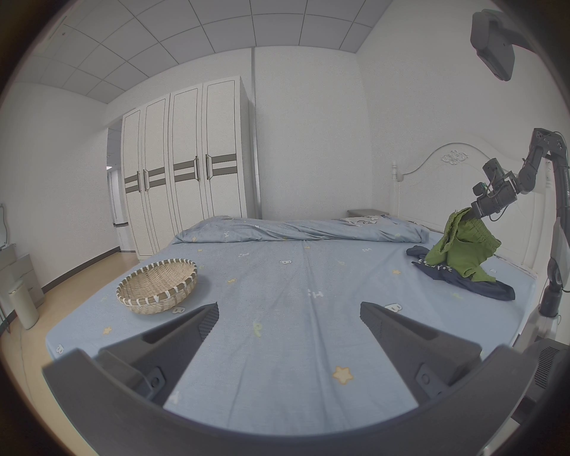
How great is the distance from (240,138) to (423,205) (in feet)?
5.665

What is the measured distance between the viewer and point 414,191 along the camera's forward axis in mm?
1101

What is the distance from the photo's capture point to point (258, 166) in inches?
71.12

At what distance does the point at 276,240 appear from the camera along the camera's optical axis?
36.61 inches

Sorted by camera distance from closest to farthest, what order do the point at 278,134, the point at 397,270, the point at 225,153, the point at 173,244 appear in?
the point at 397,270 → the point at 173,244 → the point at 225,153 → the point at 278,134

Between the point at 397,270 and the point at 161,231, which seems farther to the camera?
the point at 161,231

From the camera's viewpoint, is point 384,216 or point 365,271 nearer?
point 365,271

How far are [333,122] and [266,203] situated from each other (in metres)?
1.387

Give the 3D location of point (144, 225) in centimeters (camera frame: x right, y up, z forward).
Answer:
(-162.0, 3.7, 139.1)

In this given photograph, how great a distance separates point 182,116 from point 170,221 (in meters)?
1.097

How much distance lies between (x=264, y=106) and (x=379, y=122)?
144.7 centimetres

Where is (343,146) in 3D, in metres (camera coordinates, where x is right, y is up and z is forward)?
(0.750, 1.070, 1.779)

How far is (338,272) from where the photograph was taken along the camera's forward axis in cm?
53.6

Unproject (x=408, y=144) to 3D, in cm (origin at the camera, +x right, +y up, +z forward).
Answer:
(115.3, 79.1, 108.7)

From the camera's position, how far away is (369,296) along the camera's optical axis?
389 mm

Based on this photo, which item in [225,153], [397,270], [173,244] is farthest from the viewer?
[225,153]

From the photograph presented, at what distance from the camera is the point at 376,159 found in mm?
1695

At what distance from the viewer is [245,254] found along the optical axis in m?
0.740

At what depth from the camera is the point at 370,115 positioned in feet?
5.230

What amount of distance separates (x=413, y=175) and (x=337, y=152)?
99.2 centimetres

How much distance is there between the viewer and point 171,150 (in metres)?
1.232

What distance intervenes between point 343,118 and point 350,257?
1.936 meters

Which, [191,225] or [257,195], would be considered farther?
[257,195]
